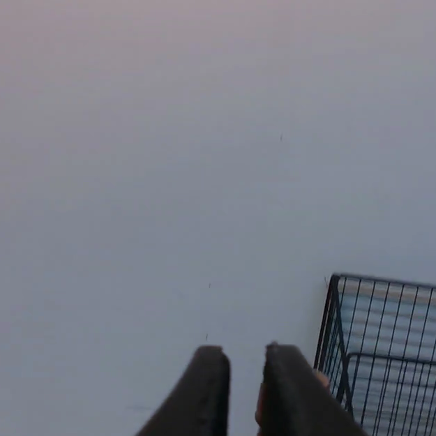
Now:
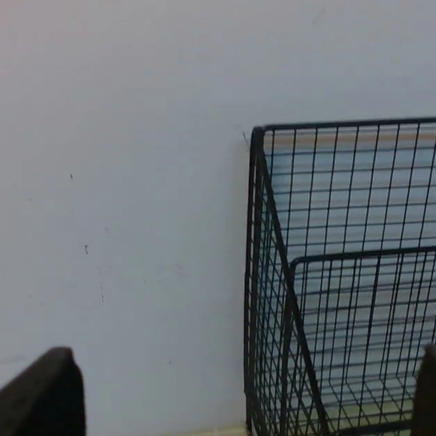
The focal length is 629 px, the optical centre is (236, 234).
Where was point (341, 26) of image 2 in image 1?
[396, 220]
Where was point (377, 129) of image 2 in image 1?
[416, 290]
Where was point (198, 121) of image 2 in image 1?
[297, 264]
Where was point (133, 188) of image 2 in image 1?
[248, 300]
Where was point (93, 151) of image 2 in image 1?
[229, 271]
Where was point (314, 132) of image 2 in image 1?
[373, 285]
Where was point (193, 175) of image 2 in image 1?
[288, 298]
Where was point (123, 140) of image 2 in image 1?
[249, 267]
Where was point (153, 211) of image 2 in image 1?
[257, 319]
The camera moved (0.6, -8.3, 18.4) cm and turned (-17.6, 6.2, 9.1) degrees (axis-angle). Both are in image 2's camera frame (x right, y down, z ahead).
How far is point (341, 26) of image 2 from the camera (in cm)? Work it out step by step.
Match in image 1: (396, 220)
Lens distortion: small
With the camera's turn undone = (396, 220) rotated by (17.6, -6.2, -9.1) degrees = (312, 1)
Parallax in x = 312 - 341 = -29 px
Pixels from centre = 312 - 236 = 76 px
Depth = (focal length × move right - pixels from centre × move ahead) / parallax = (629 × 0.6 - 76 × 18.4) / (-29) = (377.4 - 1398.4) / (-29) = -1021 / (-29) = 35.2 cm
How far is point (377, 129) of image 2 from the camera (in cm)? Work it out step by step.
Match in image 1: (416, 290)
Lens distortion: small
With the camera's turn undone = (416, 290) rotated by (17.6, -6.2, -9.1) degrees = (339, 72)
Parallax in y = 72 - 129 = -57 px
Pixels from centre = 72 - 234 = -162 px
Depth = (focal length × move down - pixels from centre × move ahead) / parallax = (629 × (-8.3) - (-162) × 18.4) / (-57) = (-5220.7 - (-2980.8)) / (-57) = -2239.9 / (-57) = 39.3 cm
